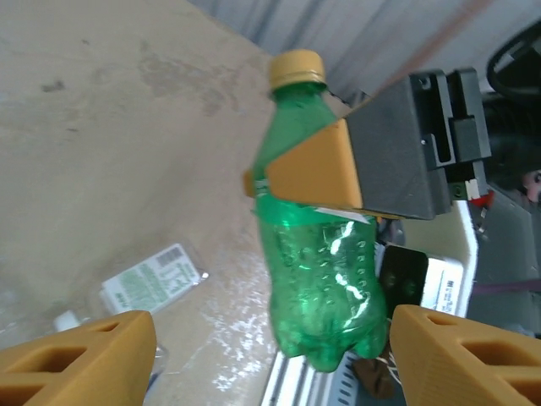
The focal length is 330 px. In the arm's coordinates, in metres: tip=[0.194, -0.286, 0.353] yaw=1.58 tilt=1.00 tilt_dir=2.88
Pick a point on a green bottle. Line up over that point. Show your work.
Green bottle: pixel (327, 310)
Where the gripper would land: (153, 359)
Offset right in the image ≈ 0.053 m
Offset up in the image ≈ 0.015 m
Image right, in the arm's axes = (cos(yaw), sin(yaw)) = (cos(1.58), sin(1.58)) = (-0.009, 1.000)
Image up, in the arm's axes = (-sin(yaw), cos(yaw)) = (-1.000, -0.009)
Move = offset right × image right + offset up × image up = 0.053 × (-0.009, 1.000) + 0.015 × (-1.000, -0.009) = (-0.015, 0.053) m
Target = tip + move = (0.194, -0.286) + (-0.015, 0.053) = (0.179, -0.233) m
Length of the move = √((-0.015)² + 0.053²) = 0.055 m
Lined up already (within 0.02 m)? 0.055 ≥ 0.02, so no
